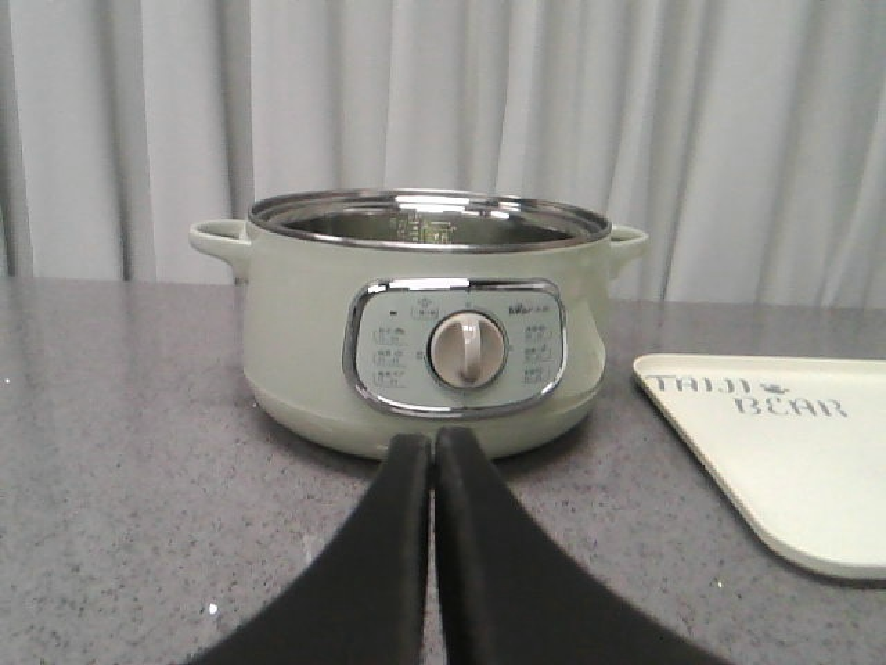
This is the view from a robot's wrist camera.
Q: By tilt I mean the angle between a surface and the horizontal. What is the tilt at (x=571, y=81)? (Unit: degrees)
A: 87 deg.
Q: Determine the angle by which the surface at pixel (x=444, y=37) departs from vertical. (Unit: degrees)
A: 2 deg.
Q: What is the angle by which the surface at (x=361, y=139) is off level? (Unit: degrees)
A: 87 deg.
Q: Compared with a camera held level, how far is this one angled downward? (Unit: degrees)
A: 18 deg.
